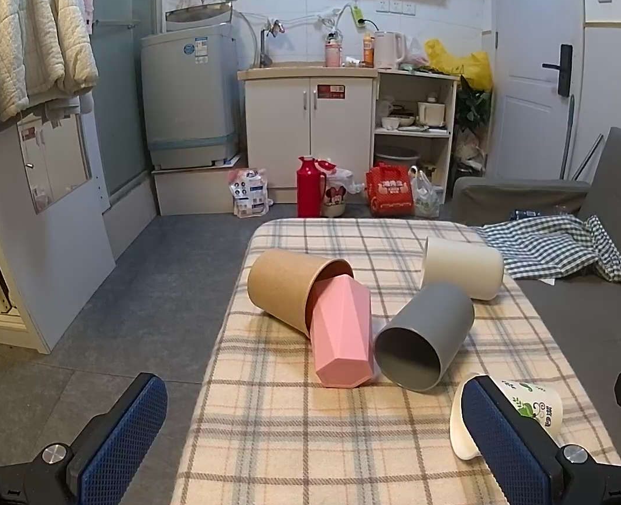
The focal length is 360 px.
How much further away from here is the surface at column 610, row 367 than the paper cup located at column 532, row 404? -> 12.4 inches.
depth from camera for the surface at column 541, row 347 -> 13.6 inches.
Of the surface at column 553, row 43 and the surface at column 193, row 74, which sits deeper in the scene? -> The surface at column 193, row 74.
